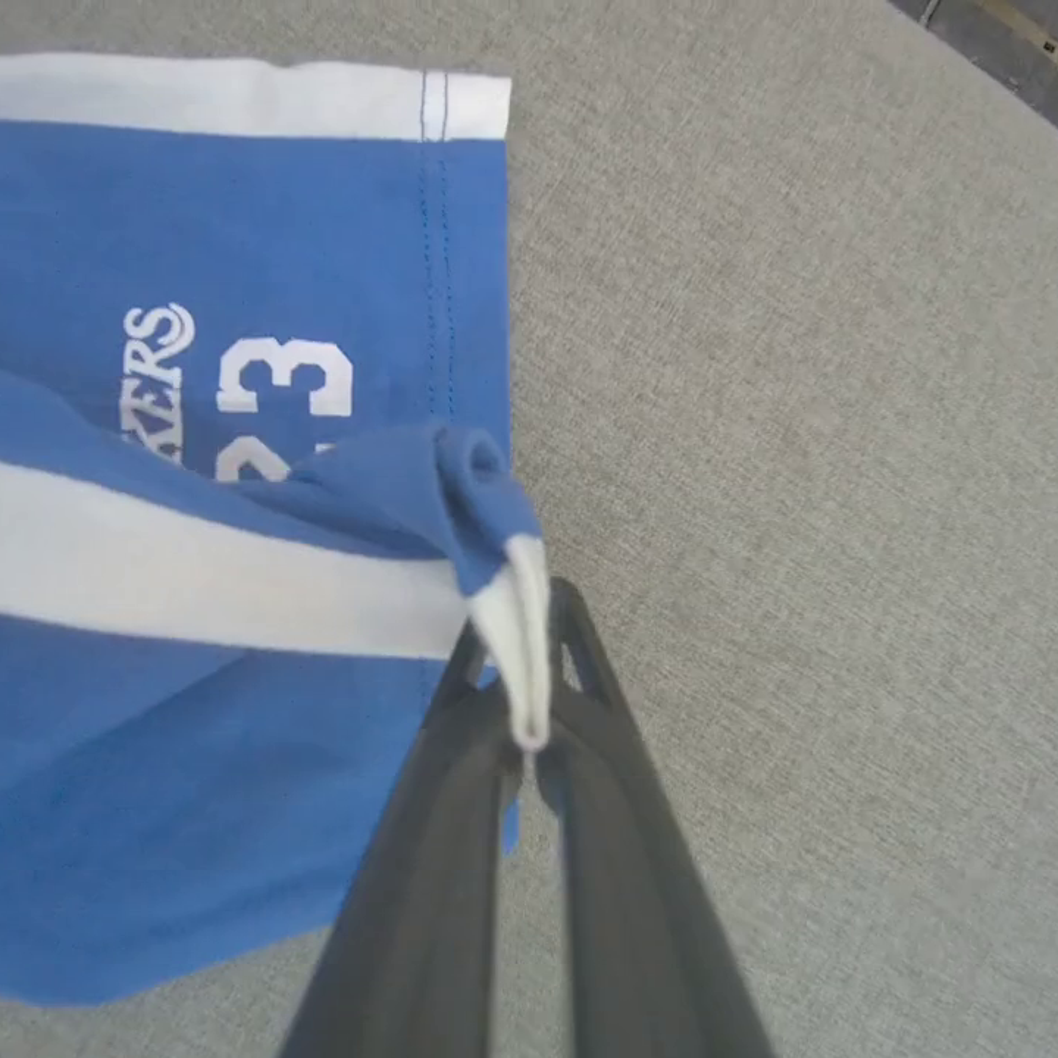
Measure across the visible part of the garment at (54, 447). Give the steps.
Physical size ≈ 21.2 cm
Opposite edges: (54, 56), (54, 1001)
Size in pixels = 1001 - 56 = 945 px
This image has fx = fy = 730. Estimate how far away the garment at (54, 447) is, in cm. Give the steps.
Distance from the camera = focal length × physical size / size in pixels = 730 × 21.2 / 945 = 16.4 cm
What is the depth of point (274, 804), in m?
0.144
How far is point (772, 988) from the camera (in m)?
0.176
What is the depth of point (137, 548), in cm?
10.8
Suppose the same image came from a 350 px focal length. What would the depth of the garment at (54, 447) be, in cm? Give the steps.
Distance from the camera = focal length × physical size / size in pixels = 350 × 21.2 / 945 = 7.9 cm
